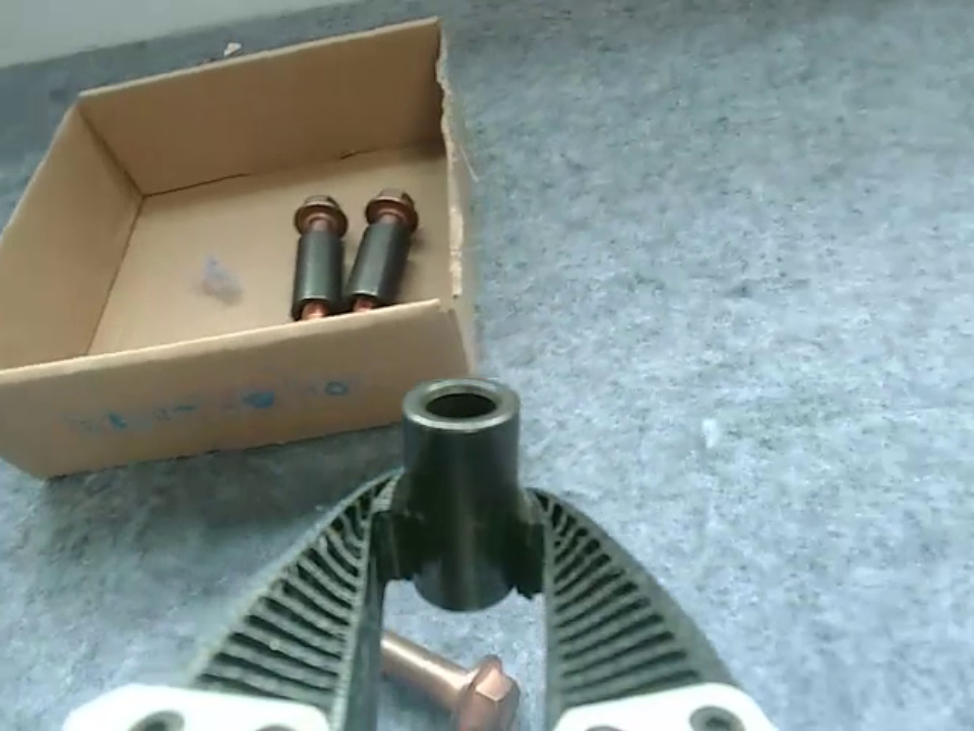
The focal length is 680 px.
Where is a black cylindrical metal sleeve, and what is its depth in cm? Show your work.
Location: (461, 474)
Endpoints: (463, 379), (463, 609)
Size in the image = 609 - 379 = 230 px
Physical size ≈ 3.7 cm
Depth = focal length * physical size / size in the image = 680 * 3.7 / 230 = 10.9 cm
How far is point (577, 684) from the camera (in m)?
0.079
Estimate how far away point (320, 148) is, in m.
0.303
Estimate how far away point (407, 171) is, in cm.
29.5
